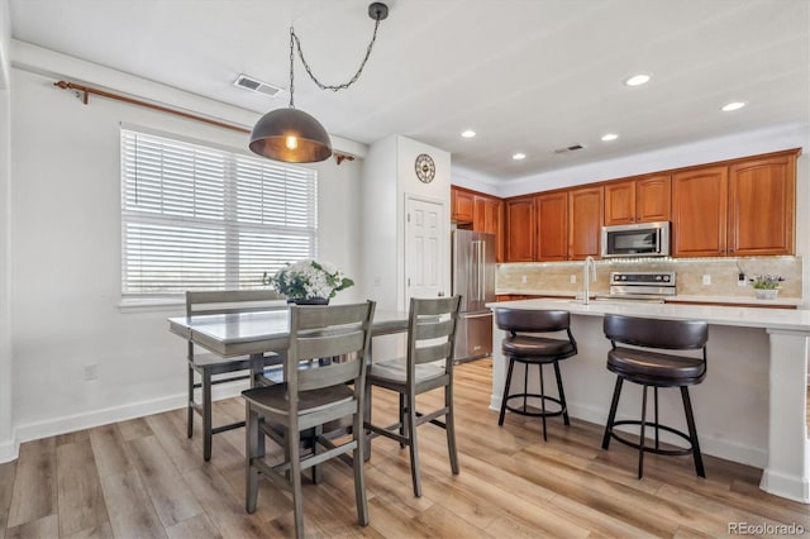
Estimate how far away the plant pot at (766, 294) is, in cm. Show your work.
Edge pixels: (754, 292), (778, 292)
True size ≈ 25.0 cm
Size in the image = 778 - 754 = 24 px
Focal length ≈ 390 px
Distance from the camera = focal length · true size / size in the image = 390 · 25.0 / 24 = 406.2 cm
